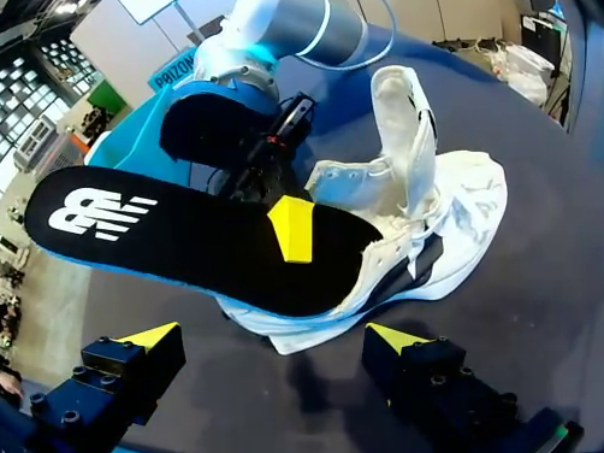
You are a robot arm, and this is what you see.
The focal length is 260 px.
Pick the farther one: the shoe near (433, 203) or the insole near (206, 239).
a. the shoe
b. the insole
a. the shoe
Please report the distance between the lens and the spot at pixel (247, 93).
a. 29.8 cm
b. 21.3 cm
b. 21.3 cm
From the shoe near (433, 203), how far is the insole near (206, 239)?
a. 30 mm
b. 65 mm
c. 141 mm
c. 141 mm
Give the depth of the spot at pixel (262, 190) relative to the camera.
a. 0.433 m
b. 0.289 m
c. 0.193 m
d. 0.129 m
c. 0.193 m
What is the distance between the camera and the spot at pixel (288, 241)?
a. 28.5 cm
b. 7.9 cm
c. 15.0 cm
c. 15.0 cm
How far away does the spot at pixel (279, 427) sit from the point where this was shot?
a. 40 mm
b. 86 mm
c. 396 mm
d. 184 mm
d. 184 mm
